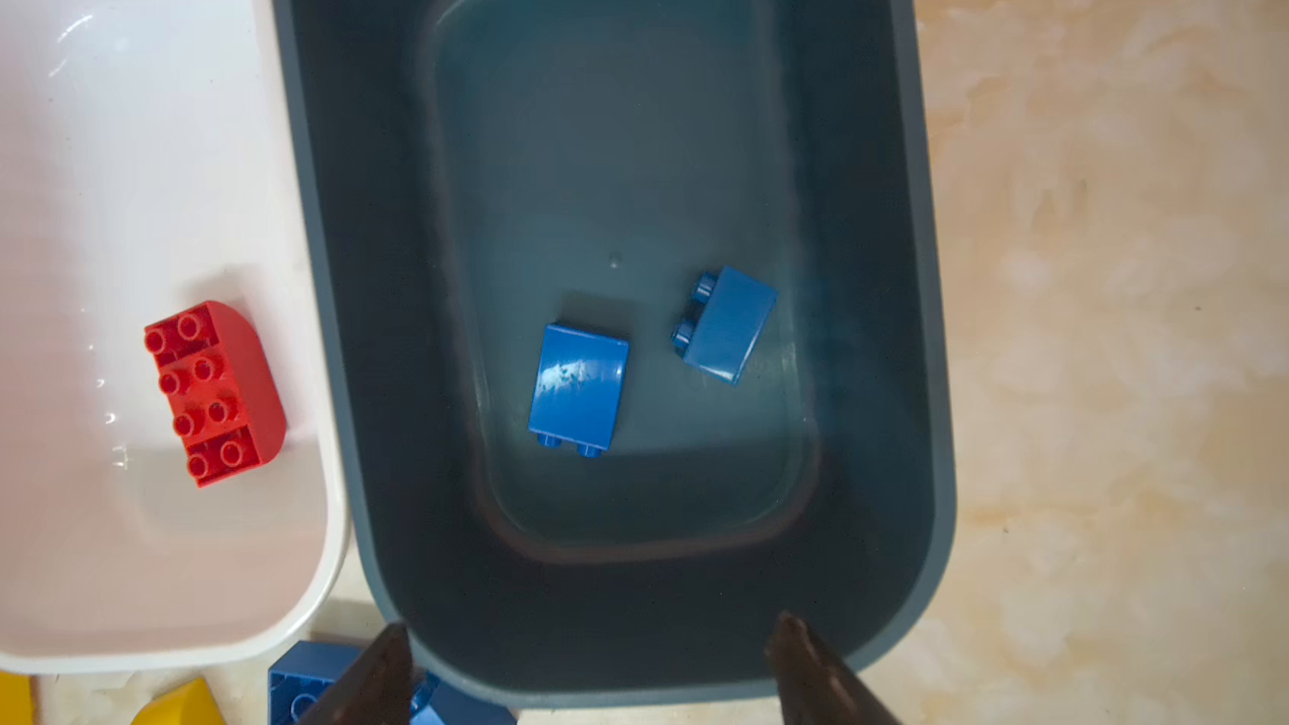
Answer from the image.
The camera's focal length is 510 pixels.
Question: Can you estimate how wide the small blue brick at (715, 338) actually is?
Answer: 22 mm

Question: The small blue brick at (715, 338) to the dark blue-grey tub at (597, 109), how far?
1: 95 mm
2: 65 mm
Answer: 1

